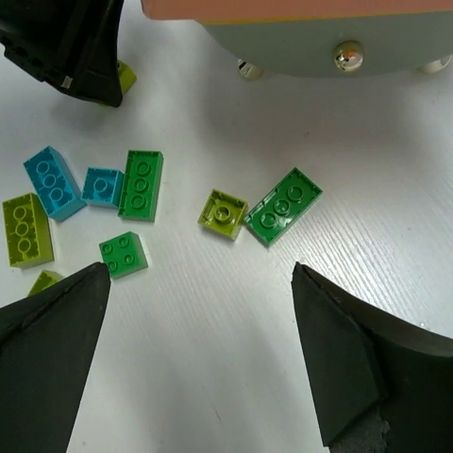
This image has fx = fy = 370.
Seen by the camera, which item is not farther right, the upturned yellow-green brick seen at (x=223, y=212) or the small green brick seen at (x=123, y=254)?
the small green brick
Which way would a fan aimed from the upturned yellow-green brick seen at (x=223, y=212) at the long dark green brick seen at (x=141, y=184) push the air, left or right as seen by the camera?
left
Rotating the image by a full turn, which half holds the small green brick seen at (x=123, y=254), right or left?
left
